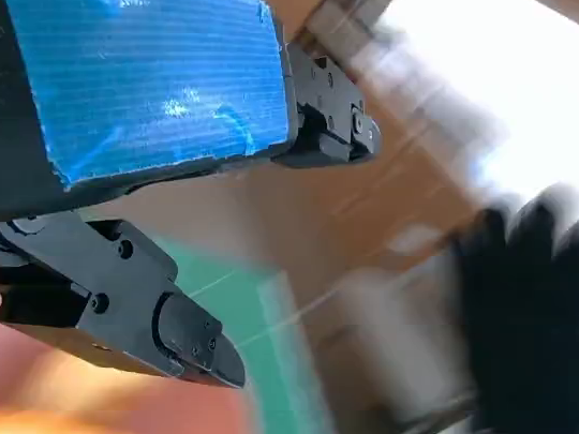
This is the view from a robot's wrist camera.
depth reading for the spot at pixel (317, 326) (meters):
1.7
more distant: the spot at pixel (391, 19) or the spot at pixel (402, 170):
spot at pixel (391, 19)
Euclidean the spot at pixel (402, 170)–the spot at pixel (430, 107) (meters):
0.4
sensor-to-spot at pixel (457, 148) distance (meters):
2.0
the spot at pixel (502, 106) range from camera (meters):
2.0
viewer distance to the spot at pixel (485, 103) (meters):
2.1
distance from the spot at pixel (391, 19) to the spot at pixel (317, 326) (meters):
2.0
